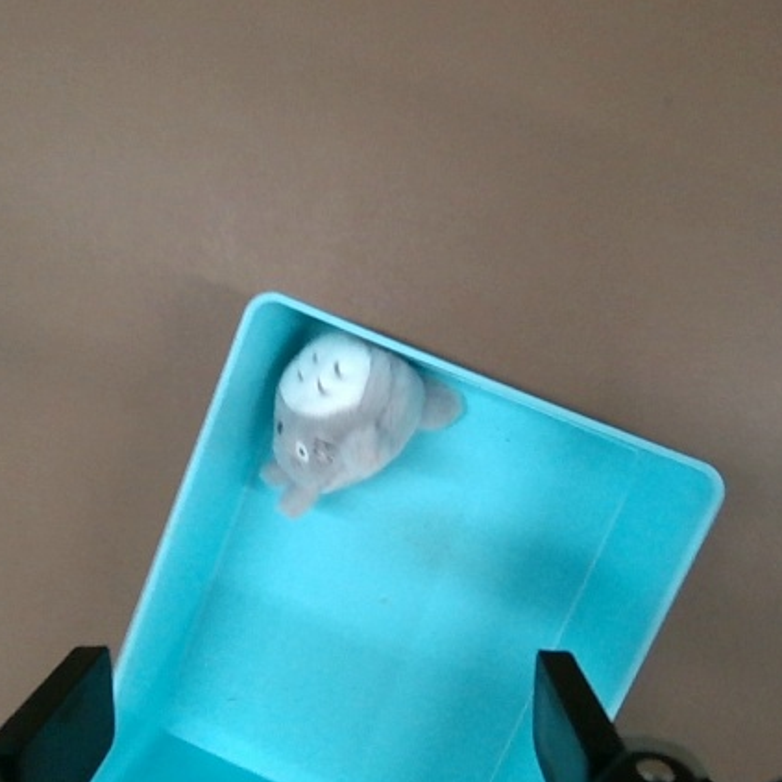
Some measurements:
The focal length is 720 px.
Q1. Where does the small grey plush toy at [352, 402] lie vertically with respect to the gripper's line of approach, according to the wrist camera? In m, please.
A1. 0.054m up.

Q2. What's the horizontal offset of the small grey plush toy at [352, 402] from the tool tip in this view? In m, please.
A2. 0.002m right.

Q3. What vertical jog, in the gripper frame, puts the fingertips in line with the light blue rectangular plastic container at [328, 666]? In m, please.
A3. 0.127m down.

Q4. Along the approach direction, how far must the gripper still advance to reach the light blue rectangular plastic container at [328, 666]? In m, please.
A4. 0.298m.

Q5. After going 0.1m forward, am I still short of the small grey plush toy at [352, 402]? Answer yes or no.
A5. Yes.

